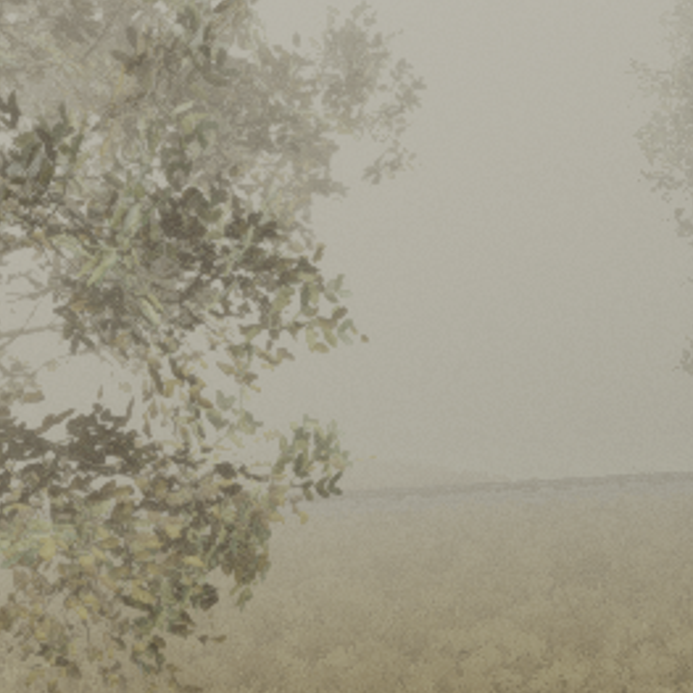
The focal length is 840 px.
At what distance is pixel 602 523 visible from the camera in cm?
2305

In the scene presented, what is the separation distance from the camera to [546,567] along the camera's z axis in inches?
647

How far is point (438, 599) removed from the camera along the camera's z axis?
14843mm

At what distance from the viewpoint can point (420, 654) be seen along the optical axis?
41.4 ft

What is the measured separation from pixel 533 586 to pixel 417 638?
161 inches

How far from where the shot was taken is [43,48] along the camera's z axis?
26.3 ft

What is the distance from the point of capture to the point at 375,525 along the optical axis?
23798 millimetres

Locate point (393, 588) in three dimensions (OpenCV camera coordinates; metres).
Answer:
(0.98, 4.71, 16.76)

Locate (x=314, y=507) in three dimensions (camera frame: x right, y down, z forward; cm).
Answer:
(-98, 539, 2906)

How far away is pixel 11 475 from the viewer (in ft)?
25.4

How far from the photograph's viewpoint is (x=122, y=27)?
1110cm

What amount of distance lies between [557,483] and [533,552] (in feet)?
39.4

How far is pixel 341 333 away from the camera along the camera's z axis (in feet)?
23.6

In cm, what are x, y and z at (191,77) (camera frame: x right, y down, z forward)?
(-136, -240, 744)

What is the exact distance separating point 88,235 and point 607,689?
822cm
